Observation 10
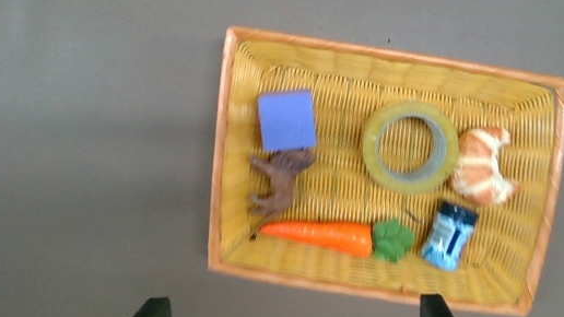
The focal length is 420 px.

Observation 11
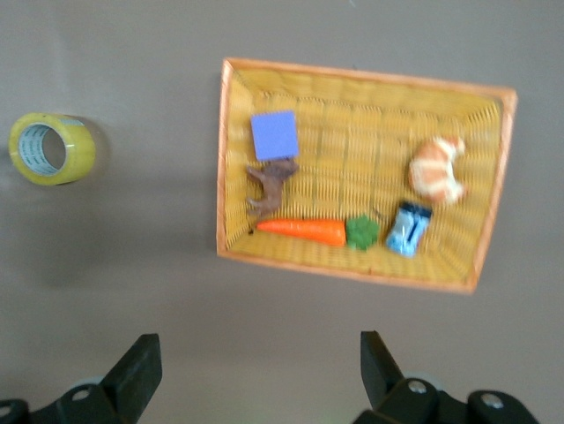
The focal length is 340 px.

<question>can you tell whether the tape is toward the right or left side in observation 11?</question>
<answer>Left.</answer>
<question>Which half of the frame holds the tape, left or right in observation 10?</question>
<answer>Right.</answer>
